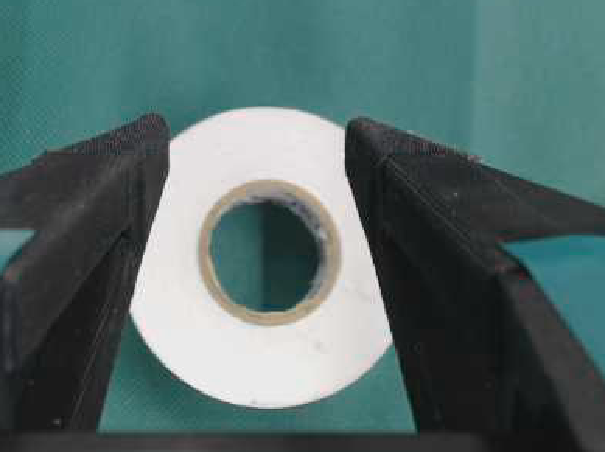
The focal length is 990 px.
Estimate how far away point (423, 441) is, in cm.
7.6
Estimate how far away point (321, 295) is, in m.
0.26
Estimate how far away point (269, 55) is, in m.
0.29
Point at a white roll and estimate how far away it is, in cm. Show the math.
Pixel: (248, 156)
Opposite edges: (213, 117), (280, 406)
Size in the image = √((280 − 213)² + (406 − 117)²) = 297 px
Real size ≈ 7.5 cm
Distance from the camera = focal length × real size ÷ size in the image = 990 × 7.5 ÷ 297 = 25.0 cm
